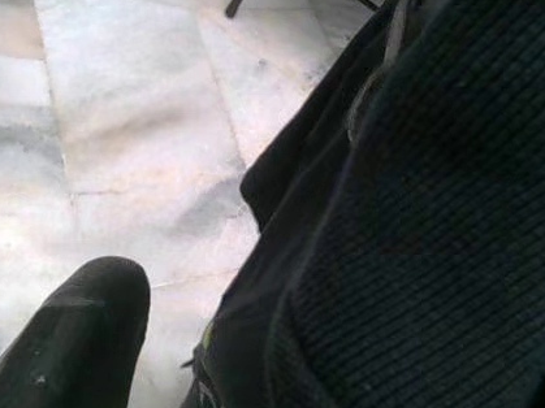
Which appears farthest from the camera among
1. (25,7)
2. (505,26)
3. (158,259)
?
(25,7)

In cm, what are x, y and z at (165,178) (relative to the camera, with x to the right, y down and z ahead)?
(-18.7, -4.3, 92.7)

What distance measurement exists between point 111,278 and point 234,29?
1167 millimetres

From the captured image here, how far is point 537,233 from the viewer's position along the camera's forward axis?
61mm

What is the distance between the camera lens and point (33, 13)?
40.30 inches

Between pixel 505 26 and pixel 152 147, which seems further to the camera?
pixel 152 147

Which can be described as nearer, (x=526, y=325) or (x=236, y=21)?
(x=526, y=325)

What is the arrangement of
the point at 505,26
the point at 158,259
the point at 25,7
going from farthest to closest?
the point at 25,7
the point at 158,259
the point at 505,26

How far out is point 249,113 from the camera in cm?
106.4

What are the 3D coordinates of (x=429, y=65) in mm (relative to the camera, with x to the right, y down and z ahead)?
(18, -16, 62)

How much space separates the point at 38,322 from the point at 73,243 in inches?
31.37

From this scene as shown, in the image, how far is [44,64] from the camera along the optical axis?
3.184 feet

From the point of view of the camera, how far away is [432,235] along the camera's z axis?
0.062 m

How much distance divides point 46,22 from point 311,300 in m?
1.113

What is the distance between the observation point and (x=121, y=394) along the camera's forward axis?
0.082 m

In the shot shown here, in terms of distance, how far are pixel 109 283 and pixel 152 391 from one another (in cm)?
71.6

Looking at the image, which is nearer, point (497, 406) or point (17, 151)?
point (497, 406)

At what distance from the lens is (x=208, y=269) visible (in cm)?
85.7

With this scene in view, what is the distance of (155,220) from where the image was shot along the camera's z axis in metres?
0.877

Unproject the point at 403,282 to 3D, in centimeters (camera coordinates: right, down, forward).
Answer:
(1.5, 0.9, 6.2)

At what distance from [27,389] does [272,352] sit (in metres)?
0.029

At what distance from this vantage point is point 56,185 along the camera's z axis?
2.812 feet
